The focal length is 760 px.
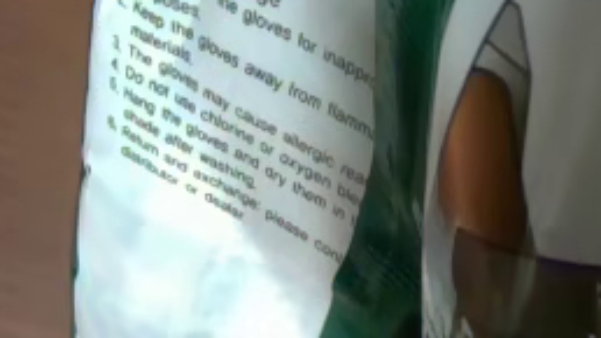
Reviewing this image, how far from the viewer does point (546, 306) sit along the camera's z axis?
72 mm

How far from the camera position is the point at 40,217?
8.22 inches

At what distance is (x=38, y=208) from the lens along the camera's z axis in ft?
0.684

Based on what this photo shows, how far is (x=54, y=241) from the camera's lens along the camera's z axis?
8.21 inches
